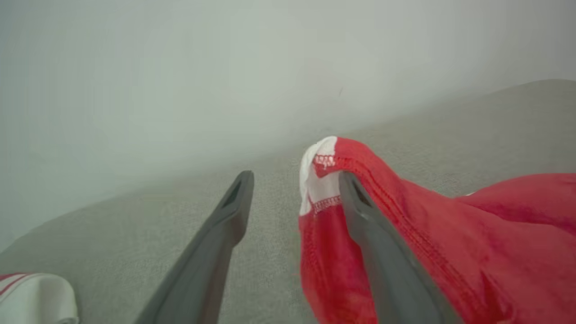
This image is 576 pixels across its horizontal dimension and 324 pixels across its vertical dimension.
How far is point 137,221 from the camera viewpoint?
0.729ft

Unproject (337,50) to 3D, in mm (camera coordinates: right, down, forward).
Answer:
(94, -224, 408)

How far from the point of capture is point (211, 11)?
31.9 centimetres

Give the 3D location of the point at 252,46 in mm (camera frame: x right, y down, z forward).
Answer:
(-60, -207, 362)

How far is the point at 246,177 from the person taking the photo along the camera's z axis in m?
0.10

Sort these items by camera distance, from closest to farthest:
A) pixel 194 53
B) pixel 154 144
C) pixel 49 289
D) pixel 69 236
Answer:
pixel 49 289 → pixel 69 236 → pixel 194 53 → pixel 154 144

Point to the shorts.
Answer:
[449,233]

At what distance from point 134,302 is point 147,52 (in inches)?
13.36

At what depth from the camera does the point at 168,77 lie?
353mm

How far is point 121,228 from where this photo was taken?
8.59 inches

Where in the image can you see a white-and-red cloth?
(35, 297)

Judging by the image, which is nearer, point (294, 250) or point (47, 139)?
point (294, 250)

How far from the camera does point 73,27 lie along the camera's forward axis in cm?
28.2

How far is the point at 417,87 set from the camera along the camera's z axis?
20.10 inches

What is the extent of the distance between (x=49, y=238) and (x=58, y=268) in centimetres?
5.6

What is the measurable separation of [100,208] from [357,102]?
0.49m

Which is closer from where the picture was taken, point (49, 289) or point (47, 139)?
point (49, 289)

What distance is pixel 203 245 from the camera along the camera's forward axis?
0.224 feet

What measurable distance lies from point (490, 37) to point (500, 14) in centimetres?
4.9
